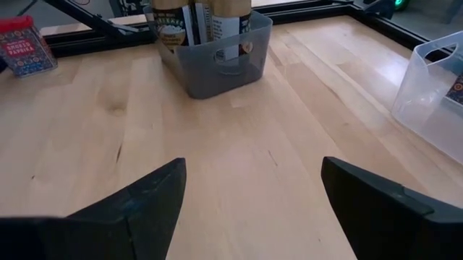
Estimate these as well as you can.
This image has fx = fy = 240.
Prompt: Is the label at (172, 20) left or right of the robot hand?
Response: left

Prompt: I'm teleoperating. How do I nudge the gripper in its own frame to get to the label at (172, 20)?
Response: left by 9.6 centimeters / up by 8.4 centimeters / forward by 27.2 centimeters

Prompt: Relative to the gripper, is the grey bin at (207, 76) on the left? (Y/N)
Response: Y

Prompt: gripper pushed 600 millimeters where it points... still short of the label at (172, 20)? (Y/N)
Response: N

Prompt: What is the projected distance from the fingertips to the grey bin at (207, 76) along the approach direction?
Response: 22.5 centimeters

